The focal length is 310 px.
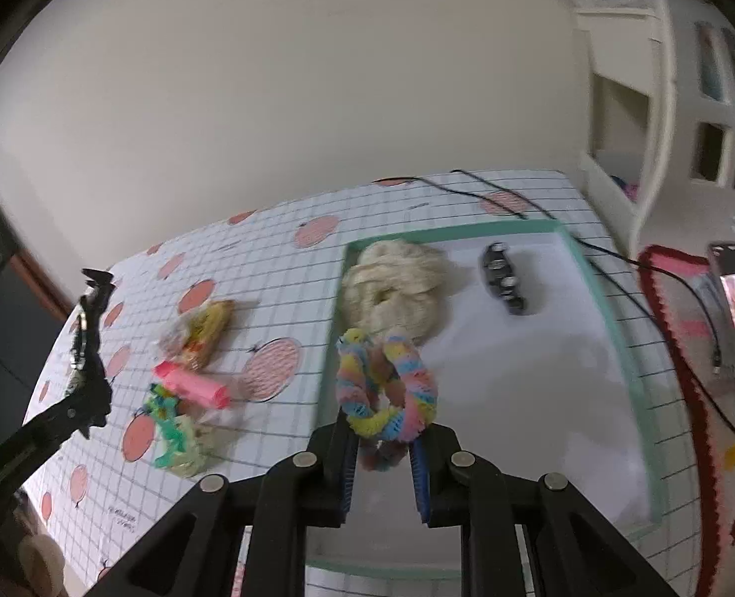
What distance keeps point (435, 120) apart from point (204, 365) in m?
0.48

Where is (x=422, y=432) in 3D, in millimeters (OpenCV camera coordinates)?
(17, 41, 86)

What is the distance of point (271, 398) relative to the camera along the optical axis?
25.5 cm

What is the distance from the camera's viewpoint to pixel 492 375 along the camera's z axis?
213mm

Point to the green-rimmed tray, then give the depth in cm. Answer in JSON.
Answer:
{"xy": [608, 314], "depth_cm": 20.5}

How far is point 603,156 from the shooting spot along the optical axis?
36.9 cm

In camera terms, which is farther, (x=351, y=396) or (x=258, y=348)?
(x=258, y=348)

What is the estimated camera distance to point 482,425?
0.19 meters

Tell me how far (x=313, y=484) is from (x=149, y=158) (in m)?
0.69

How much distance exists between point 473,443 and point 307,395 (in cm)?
14.1

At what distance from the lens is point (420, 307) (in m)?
0.26

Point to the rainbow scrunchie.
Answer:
(389,393)

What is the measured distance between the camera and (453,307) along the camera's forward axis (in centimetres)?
26.2

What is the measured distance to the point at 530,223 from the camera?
0.29 m

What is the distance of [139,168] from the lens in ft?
1.60

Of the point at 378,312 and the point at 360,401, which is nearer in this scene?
the point at 360,401

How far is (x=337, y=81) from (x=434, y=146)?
19.4 cm

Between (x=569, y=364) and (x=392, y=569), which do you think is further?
(x=569, y=364)

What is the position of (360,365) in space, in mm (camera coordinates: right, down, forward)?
(-3, 23, 102)
